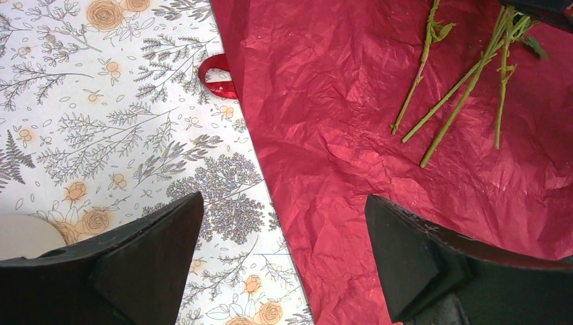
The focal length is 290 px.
Depth estimate for the spot at pixel [140, 255], please. No need to be exact. Answer in a sentence.
By my estimate, the spot at pixel [140, 255] is 88 mm from the camera.
Depth estimate for the spot at pixel [189, 172], please. No need to be exact. Answer in a sentence.
By my estimate, the spot at pixel [189, 172] is 336 mm from the camera.
Depth estimate for the spot at pixel [295, 225], please. No need to be exact. Answer in a sentence.
By my estimate, the spot at pixel [295, 225] is 344 mm from the camera.
Depth estimate for the spot at pixel [107, 288], please. No need to be exact. Answer in a sentence.
By my estimate, the spot at pixel [107, 288] is 71 mm from the camera.
Depth estimate for the spot at pixel [173, 118], please. No need to be exact. Answer in a sentence.
By my estimate, the spot at pixel [173, 118] is 340 mm from the camera.
Depth estimate for the spot at pixel [144, 70], please. No need to be exact. Answer in a sentence.
By my estimate, the spot at pixel [144, 70] is 342 mm from the camera.
is the spot at pixel [184, 152] closer than 200 mm to the camera
no
Measure the spot at pixel [173, 118] to the spot at pixel [295, 225], straight line. No need to be exact. Answer in a sentence.
distance from the spot at pixel [173, 118] to the spot at pixel [295, 225] is roughly 191 mm
